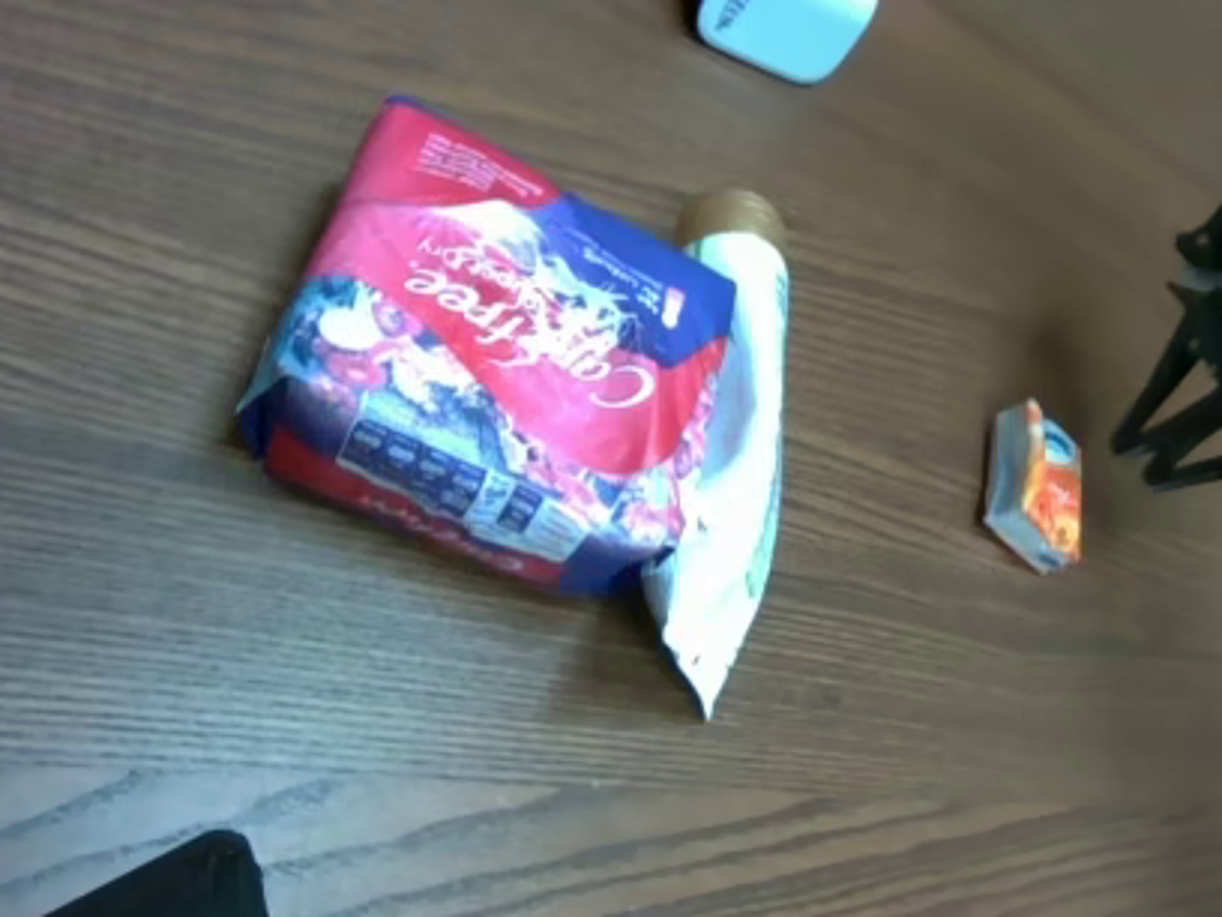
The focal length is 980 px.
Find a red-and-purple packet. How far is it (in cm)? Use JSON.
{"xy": [489, 376], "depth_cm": 29.0}
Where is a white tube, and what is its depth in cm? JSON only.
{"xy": [708, 579], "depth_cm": 32.7}
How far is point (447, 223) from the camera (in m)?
0.30
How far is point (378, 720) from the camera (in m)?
0.29
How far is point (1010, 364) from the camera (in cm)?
55.3
